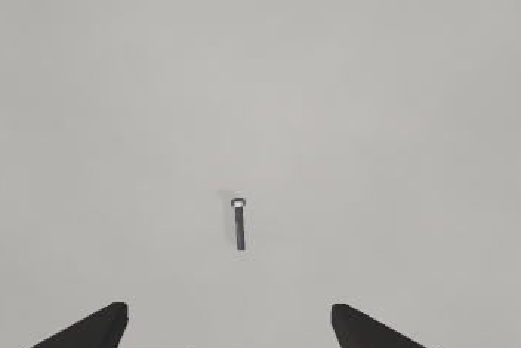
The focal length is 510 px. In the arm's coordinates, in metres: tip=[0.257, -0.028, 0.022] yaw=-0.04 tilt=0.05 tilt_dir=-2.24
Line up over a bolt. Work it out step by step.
Bolt: at (239, 221)
Where the gripper would land: (235, 208)
Offset right in the image: about 0.002 m
Offset up in the image: about -0.006 m
Image right, in the arm's axes = (cos(yaw), sin(yaw)) = (cos(-0.04), sin(-0.04)) = (0.999, -0.040)
Image up, in the arm's axes = (-sin(yaw), cos(yaw)) = (0.040, 0.999)
Move = offset right * image right + offset up * image up = 0.002 * (0.999, -0.040) + (-0.006) * (0.040, 0.999) = (0.002, -0.006) m
Target = tip + move = (0.257, -0.028) + (0.002, -0.006) = (0.259, -0.034) m
Distance to move = sqrt(0.002^2 + (-0.006)^2) = 0.006 m
Lined up to begin with (within 0.02 m)? 0.006 < 0.02, so yes
